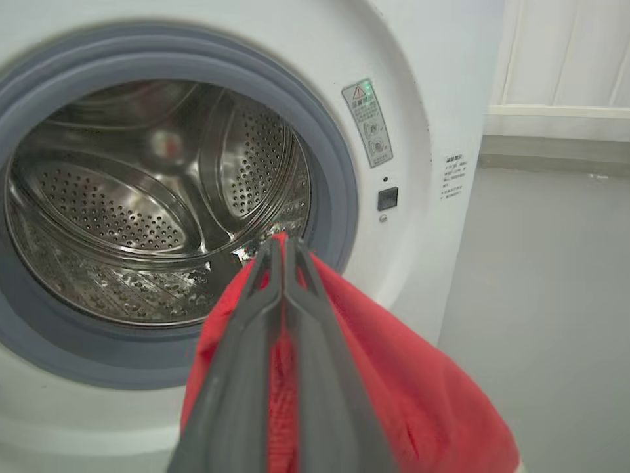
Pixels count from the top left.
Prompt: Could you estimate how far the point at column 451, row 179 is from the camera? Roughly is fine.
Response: ~34cm

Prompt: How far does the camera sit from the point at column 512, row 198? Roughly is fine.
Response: ~127cm

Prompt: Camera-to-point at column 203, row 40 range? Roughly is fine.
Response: ~20cm

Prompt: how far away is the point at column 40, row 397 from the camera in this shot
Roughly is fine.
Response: ~29cm

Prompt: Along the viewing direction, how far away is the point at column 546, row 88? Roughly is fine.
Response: ~153cm

